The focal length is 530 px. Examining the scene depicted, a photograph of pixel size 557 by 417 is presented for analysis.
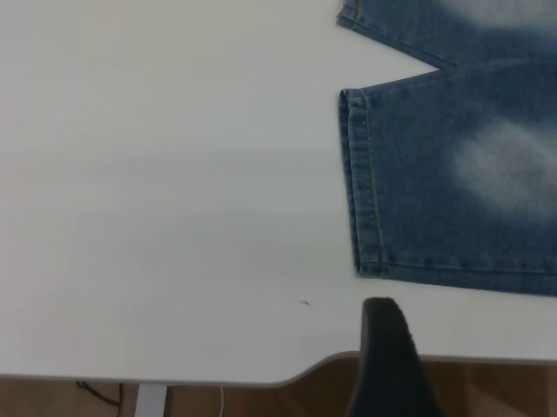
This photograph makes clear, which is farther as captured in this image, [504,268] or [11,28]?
[11,28]

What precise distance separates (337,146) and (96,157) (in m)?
0.23

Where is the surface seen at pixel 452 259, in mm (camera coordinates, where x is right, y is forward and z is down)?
(137, 434, 37)

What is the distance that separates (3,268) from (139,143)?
0.16 metres

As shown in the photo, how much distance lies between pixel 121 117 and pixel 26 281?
7.32 inches

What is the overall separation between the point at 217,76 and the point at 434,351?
351 millimetres

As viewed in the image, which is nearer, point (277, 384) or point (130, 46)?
point (277, 384)

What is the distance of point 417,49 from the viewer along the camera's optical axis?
563 mm

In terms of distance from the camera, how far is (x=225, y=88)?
0.56 m

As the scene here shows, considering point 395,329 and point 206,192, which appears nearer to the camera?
point 395,329

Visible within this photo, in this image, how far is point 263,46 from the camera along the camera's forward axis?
23.08 inches

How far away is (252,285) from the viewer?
0.44 meters

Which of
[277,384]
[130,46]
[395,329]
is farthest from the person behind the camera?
[130,46]

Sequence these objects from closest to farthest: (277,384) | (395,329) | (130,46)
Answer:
(395,329) < (277,384) < (130,46)

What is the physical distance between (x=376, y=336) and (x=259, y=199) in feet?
1.24

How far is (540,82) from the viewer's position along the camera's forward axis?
522mm

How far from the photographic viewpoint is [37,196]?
493mm

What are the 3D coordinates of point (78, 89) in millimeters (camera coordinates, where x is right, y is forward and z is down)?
(-215, 564, -132)

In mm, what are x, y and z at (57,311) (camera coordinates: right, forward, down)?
(-182, 432, 79)

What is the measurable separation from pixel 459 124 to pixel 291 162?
161mm

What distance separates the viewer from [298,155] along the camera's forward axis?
19.74 inches

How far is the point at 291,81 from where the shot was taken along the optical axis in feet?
1.83

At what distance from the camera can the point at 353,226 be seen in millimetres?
459
